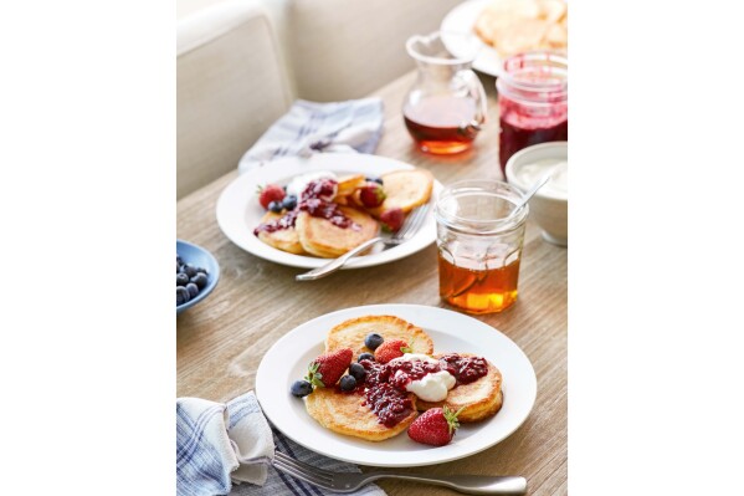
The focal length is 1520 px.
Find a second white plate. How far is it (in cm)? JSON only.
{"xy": [398, 446], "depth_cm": 107.6}
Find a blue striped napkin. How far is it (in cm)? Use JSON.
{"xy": [319, 131], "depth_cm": 153.7}
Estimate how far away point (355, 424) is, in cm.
107.8
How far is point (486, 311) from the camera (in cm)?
123.4
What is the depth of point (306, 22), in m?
1.852
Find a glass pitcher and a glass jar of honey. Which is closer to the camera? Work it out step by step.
Glass pitcher: at (445, 93), depth ≈ 148.9 cm
Glass jar of honey: at (480, 244), depth ≈ 122.4 cm
Depths: 122.4 < 148.9
Answer: glass jar of honey
